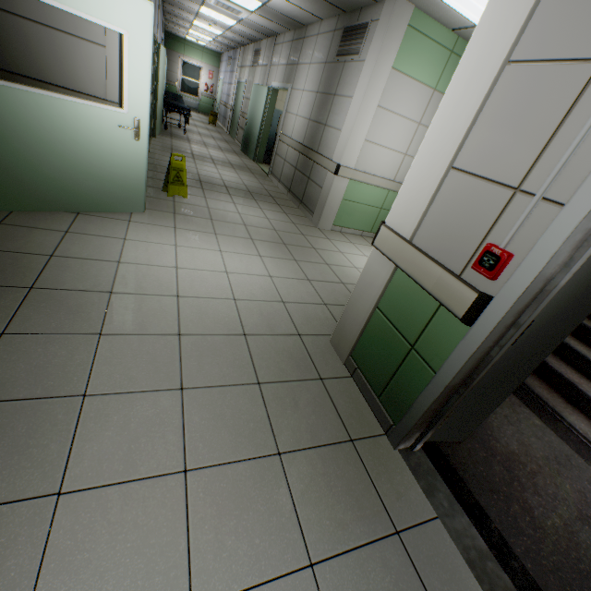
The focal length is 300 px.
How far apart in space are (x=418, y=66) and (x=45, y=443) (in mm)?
6044

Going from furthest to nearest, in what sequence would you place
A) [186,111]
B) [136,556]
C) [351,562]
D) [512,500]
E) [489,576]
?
[186,111]
[512,500]
[489,576]
[351,562]
[136,556]

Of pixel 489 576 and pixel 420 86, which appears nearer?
pixel 489 576

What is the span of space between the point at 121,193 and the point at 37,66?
4.24 ft

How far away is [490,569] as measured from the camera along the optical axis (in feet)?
4.91

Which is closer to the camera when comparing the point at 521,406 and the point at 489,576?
the point at 489,576

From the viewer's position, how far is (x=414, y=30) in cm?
421

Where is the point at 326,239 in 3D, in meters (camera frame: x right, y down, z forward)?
(0.54, -0.97, 5.12)

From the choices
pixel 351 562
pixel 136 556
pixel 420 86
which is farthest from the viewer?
pixel 420 86

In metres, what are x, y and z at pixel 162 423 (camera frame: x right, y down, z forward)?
(-0.73, 0.70, 1.62)

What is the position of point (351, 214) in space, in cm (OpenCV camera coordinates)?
(106, -154, 563)

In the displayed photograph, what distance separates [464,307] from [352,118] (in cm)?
426

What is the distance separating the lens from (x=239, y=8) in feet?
22.4

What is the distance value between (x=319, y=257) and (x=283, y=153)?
13.9 feet

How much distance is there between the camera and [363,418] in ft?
6.77

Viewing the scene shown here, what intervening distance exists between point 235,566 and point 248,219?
432 cm

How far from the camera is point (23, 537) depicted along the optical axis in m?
1.11

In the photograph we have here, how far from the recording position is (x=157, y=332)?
216cm

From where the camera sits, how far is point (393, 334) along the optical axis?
2.02 metres

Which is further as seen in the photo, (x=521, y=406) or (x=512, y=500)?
(x=521, y=406)

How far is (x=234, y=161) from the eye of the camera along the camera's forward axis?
8.62 m

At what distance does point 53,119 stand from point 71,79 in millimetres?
671

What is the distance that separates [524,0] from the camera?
1372 millimetres
